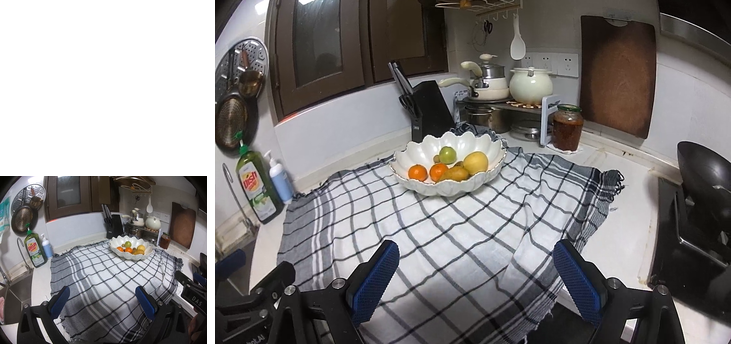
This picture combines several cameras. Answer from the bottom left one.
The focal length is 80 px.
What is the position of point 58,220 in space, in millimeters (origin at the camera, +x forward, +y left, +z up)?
(444, 319, 310)

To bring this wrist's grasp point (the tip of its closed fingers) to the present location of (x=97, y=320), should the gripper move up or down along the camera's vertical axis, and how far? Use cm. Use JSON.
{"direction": "down", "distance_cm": 13.3}

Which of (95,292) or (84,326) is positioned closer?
(84,326)

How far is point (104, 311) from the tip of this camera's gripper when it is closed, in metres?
0.143

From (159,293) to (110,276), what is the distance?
23.1 centimetres

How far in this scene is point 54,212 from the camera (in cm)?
42.7

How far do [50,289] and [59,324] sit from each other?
16.6 cm

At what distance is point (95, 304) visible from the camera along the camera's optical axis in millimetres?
236

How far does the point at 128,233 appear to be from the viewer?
2.437 ft

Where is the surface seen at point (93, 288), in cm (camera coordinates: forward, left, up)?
(28.9, 3.5, -9.5)

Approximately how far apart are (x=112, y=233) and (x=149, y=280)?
51.0 centimetres

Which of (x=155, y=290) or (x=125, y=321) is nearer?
(x=125, y=321)

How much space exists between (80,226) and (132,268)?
1.650ft

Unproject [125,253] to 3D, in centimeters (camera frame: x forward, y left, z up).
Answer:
(37.3, -10.9, 5.1)

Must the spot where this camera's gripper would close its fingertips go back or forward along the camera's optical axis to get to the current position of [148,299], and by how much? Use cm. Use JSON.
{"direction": "back", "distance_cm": 6.0}

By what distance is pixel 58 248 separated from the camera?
542mm

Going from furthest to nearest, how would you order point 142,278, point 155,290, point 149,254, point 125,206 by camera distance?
point 125,206
point 149,254
point 142,278
point 155,290

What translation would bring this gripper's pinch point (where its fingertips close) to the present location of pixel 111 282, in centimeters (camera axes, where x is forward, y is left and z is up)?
(18.1, -3.8, -4.1)

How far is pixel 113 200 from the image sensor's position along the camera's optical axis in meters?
0.658

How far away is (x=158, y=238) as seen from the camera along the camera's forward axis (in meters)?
0.533

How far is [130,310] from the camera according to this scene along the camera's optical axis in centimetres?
21.4

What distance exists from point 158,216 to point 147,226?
0.207 meters

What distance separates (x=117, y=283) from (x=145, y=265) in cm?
20.1

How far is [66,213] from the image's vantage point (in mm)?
479

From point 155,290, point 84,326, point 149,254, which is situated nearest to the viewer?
point 84,326

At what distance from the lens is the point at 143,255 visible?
361mm

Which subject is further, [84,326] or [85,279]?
[85,279]
